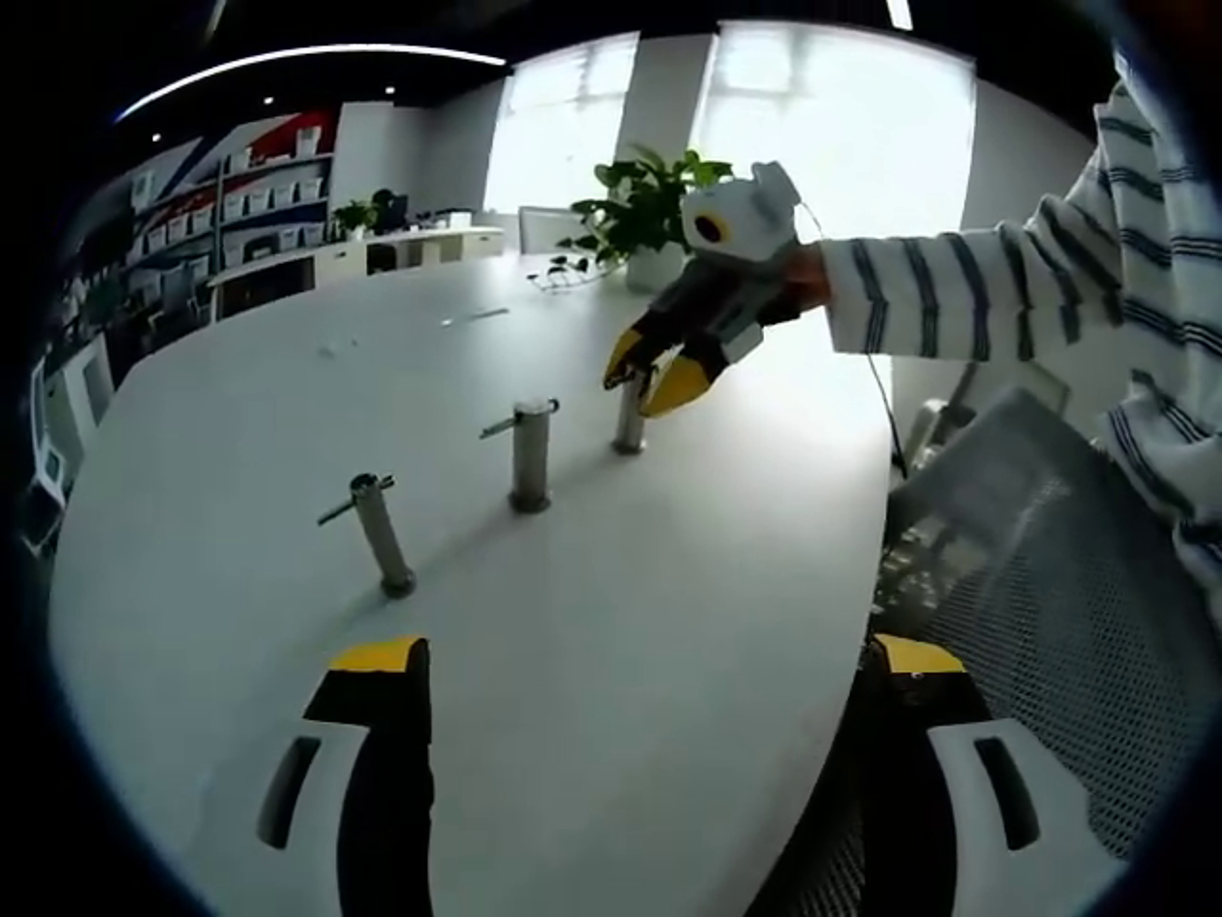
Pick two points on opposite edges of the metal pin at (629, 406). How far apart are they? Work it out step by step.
Physical span ≈ 6.0 cm
Edge pixels: (627, 454), (632, 373)
Span in the image = sqrt((632 - 627)^2 + (454 - 373)^2) = 81 px
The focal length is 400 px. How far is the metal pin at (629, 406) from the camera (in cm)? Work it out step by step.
Distance from the camera = focal length * physical span / span in the image = 400 * 6.0 / 81 = 29.6 cm
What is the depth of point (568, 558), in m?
0.209
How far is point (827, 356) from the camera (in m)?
0.710
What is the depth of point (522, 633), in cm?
16.7
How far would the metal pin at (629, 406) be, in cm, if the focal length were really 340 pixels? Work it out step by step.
Distance from the camera = focal length * physical span / span in the image = 340 * 6.0 / 81 = 25.2 cm
